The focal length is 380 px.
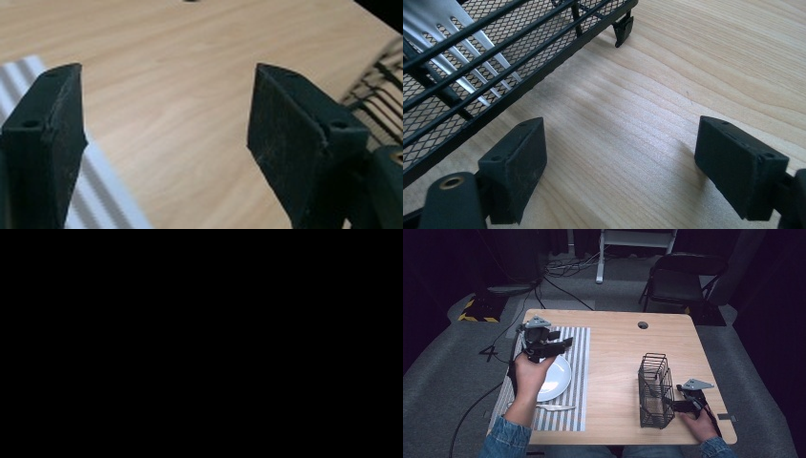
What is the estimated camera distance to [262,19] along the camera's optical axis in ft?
1.803

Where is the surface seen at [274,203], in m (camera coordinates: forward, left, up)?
(0.371, -0.067, -0.084)

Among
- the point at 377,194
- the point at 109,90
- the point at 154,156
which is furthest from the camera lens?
the point at 109,90

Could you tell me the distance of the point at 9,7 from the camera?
0.436 meters

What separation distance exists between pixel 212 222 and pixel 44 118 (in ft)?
0.931

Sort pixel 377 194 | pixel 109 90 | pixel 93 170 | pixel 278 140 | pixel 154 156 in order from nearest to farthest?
pixel 377 194 → pixel 278 140 → pixel 93 170 → pixel 154 156 → pixel 109 90

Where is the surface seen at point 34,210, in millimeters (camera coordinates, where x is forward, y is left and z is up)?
(78, 36, -21)

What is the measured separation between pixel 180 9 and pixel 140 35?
0.084m

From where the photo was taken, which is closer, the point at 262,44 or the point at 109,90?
the point at 109,90

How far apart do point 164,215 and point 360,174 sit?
0.267 m

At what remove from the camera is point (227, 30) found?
0.515 meters

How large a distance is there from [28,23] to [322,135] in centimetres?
43.2

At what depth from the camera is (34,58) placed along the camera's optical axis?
15.62 inches

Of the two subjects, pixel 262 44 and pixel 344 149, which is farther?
pixel 262 44

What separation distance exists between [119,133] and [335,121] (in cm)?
30.7

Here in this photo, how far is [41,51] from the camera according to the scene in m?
0.407

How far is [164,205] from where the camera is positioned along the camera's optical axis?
33.7cm

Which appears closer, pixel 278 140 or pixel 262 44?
pixel 278 140

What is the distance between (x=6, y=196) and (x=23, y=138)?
16 mm

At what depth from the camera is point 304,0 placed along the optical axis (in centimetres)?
60.9

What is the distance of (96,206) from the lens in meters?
0.318

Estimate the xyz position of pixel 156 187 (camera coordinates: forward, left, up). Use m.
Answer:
(0.345, 0.042, -0.067)

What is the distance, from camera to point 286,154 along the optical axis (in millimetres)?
95
